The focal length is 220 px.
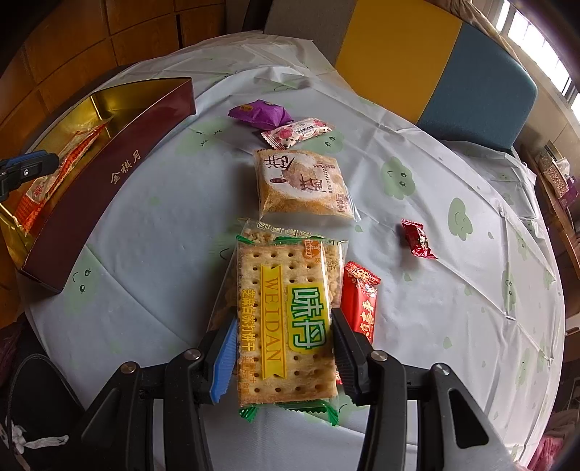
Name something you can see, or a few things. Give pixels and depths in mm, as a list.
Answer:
- square pastry pack (302, 184): 167 mm
- purple wrapped snack (261, 114): 190 mm
- red packet (360, 300): 136 mm
- WEIDAN cracker pack (286, 322): 105 mm
- pink-and-white candy (295, 133): 207 mm
- tablecloth (144, 236): 157 mm

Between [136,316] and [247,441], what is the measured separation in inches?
4.60

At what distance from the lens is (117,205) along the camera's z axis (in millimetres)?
164

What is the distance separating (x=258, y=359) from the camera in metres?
0.097

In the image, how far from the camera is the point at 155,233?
159 millimetres

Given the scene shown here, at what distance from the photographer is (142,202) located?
0.554 ft

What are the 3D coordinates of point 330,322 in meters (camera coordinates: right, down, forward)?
(0.023, 0.034, 0.106)

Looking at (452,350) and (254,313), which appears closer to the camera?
(254,313)

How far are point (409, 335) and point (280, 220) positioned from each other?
0.462ft

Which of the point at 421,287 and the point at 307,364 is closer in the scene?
the point at 307,364

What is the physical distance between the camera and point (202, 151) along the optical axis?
0.199 m

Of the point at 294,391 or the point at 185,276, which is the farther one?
the point at 185,276

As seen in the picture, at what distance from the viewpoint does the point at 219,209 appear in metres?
0.174

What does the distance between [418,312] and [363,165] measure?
15.9cm

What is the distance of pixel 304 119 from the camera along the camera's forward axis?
217mm

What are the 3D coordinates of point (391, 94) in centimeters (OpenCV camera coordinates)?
(38.9, -57.9, 58.8)

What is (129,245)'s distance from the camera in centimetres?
15.1

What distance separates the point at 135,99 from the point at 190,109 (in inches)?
5.34
